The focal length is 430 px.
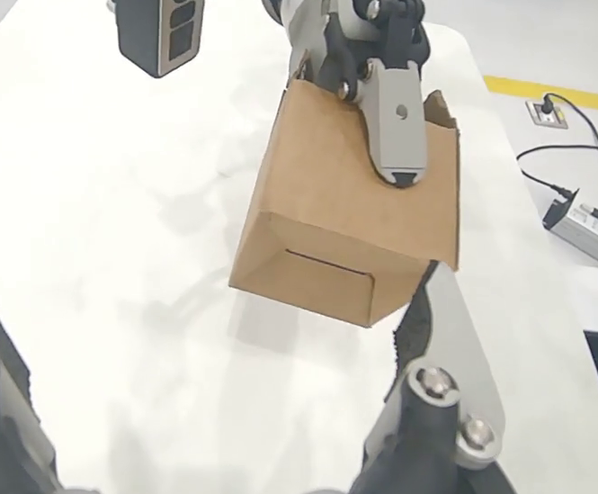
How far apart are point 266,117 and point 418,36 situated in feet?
0.85

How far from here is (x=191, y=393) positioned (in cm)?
27.5

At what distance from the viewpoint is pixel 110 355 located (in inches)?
10.79

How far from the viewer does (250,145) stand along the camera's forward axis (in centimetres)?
42.0

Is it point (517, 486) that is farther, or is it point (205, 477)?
point (517, 486)

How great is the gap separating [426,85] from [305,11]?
0.36 metres

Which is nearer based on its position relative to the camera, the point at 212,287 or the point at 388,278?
the point at 388,278

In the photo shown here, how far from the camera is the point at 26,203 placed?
1.060ft

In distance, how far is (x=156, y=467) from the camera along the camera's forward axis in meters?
0.24

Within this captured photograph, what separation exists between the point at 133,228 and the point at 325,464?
8.71 inches

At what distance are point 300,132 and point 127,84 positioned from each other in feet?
1.08

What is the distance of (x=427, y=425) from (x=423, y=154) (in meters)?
0.13

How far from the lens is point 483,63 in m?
1.79

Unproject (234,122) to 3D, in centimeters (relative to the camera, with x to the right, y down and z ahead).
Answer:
(-6.5, -12.6, 43.5)

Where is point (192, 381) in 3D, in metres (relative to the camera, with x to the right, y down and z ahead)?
(-0.070, 0.090, 0.279)

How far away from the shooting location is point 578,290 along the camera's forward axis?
756mm

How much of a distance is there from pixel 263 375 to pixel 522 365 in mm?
198

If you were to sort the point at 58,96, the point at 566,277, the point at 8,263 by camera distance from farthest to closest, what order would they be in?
the point at 566,277
the point at 58,96
the point at 8,263

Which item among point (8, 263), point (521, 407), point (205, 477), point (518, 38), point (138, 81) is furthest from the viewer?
point (518, 38)

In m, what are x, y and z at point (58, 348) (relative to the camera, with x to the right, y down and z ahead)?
(-0.161, 0.070, 0.266)

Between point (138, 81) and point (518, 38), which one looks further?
point (518, 38)

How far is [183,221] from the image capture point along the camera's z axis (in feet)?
1.15

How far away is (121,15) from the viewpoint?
7.50 inches
